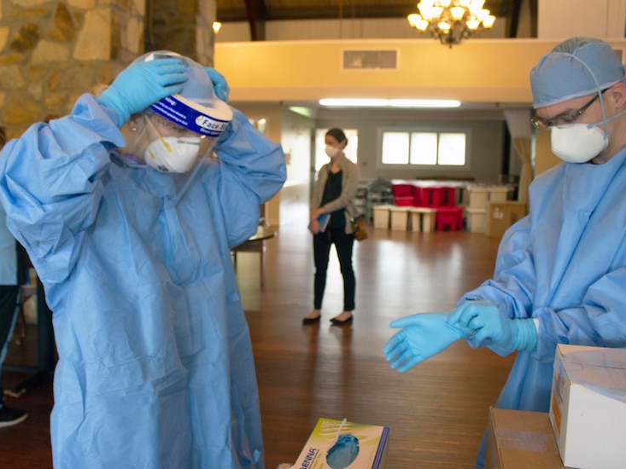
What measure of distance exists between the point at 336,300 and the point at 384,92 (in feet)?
16.3

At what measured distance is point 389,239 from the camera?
9.77m

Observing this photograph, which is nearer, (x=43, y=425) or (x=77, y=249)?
(x=77, y=249)

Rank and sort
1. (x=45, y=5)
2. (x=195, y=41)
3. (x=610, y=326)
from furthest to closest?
(x=195, y=41)
(x=45, y=5)
(x=610, y=326)

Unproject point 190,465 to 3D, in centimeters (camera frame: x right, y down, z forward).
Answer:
(-29, 55, 144)

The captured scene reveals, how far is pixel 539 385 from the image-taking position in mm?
1456

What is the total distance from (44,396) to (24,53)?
2016 mm

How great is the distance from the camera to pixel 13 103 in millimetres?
3715

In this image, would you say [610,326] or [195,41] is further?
[195,41]

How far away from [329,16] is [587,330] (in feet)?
39.9

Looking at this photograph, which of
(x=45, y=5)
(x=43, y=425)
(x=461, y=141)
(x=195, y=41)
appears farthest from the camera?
(x=461, y=141)

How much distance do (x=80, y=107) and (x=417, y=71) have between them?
28.6ft

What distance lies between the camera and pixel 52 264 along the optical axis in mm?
1178

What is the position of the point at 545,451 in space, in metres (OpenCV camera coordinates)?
(0.42, 0.39, 1.08)

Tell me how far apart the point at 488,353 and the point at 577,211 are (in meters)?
2.85

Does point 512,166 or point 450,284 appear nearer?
point 450,284

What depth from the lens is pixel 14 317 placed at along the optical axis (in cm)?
283

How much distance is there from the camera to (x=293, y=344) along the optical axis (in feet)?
13.6

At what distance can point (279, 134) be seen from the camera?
10.8m

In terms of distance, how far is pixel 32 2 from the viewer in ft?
11.6

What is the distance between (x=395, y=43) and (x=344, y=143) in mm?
5450

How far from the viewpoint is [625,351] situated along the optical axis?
43.8 inches

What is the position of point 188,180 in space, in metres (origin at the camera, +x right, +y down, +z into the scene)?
(-0.31, -0.14, 1.51)
